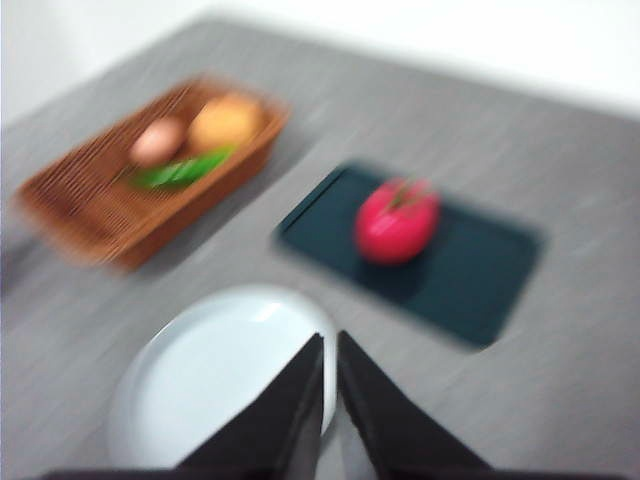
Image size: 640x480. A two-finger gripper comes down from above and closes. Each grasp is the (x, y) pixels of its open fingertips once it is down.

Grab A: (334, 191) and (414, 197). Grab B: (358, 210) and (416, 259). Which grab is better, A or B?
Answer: B

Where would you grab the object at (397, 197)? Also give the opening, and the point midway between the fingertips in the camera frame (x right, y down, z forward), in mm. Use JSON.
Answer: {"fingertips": [[353, 224], [440, 227]], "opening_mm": 90, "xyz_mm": [71, -14, 468]}

